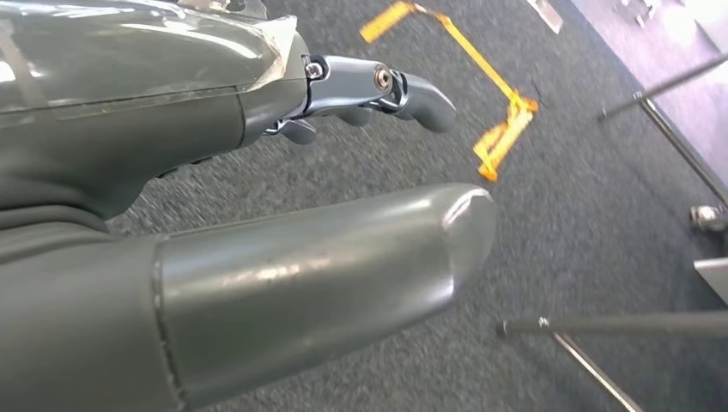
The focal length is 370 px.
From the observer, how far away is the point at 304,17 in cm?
85.2

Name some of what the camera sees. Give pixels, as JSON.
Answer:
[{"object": "carpet", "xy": [601, 215]}]
